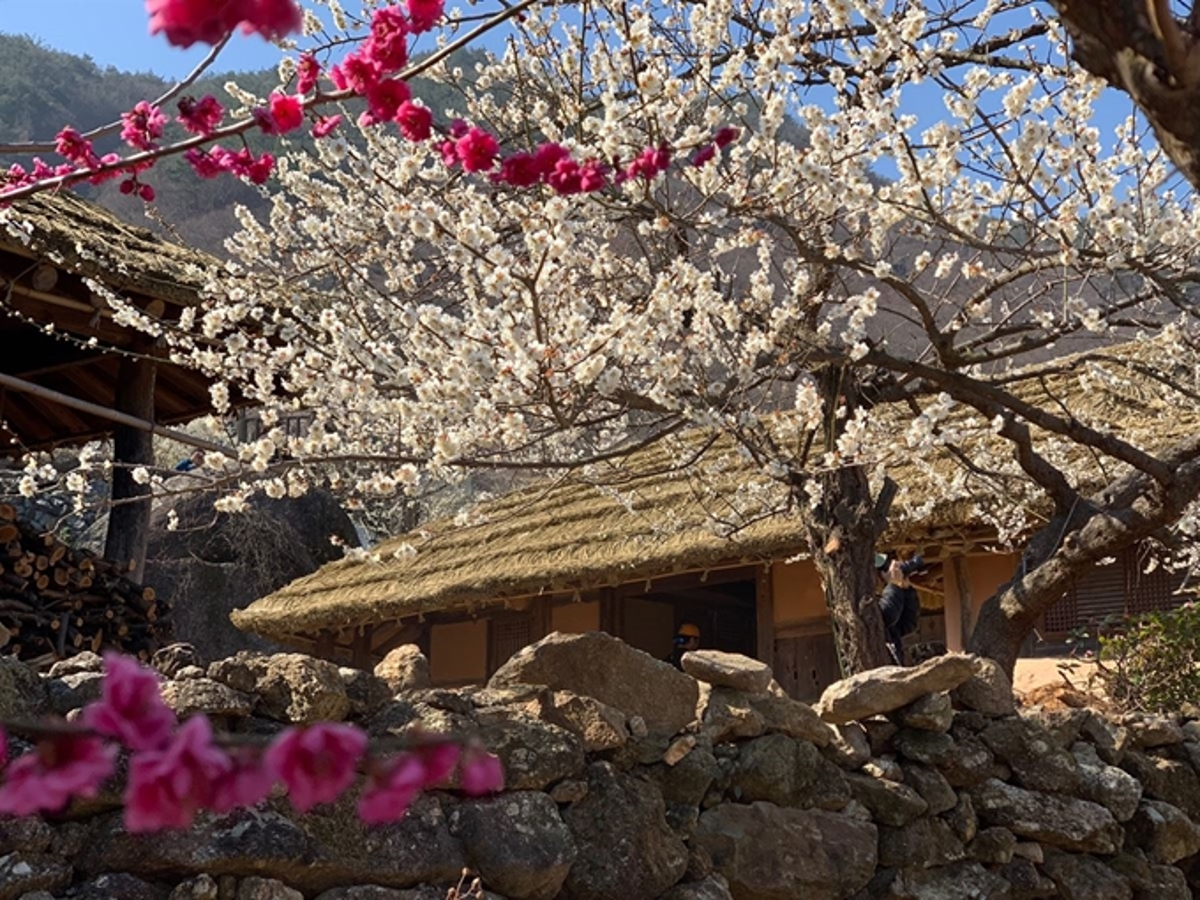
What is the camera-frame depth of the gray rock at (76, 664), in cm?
410.9
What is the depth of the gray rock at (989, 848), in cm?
561.7
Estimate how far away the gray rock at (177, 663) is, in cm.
441.0
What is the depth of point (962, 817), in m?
5.613
